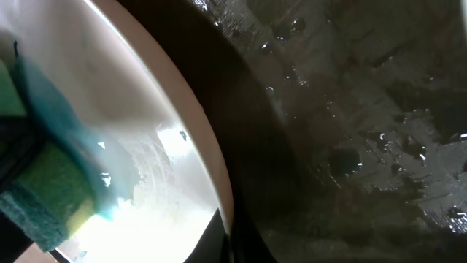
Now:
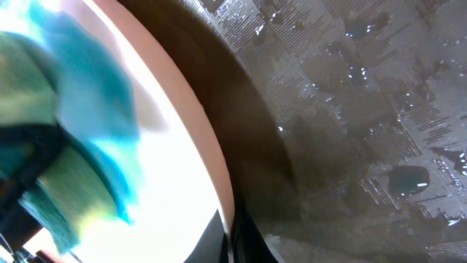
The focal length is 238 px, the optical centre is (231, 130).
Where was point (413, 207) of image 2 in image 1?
[352, 185]
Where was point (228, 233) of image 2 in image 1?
on the gripper
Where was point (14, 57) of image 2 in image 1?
out of view
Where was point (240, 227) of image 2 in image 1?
on the gripper
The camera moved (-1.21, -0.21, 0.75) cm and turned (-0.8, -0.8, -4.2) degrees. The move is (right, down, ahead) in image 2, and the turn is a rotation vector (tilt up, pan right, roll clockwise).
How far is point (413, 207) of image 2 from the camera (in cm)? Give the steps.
Match in image 1: (352, 185)
Lens distortion: small
Without the rotation = (352, 185) rotated by (0.8, 0.8, 4.2) degrees = (352, 191)
Parallax in x = 352 - 413 = -61 px
Pixels from centre = 352 - 231 = 121 px
Depth = (focal length * move right - pixels from centre * move ahead) / parallax = (238 * (-1.21) - 121 * 0.75) / (-61) = (-287.98 - 90.75) / (-61) = -378.73 / (-61) = 6.2 cm
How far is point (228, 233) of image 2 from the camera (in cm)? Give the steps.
Match in image 1: it moves with the camera, so can't triangulate
Estimated depth ≈ 7.4 cm
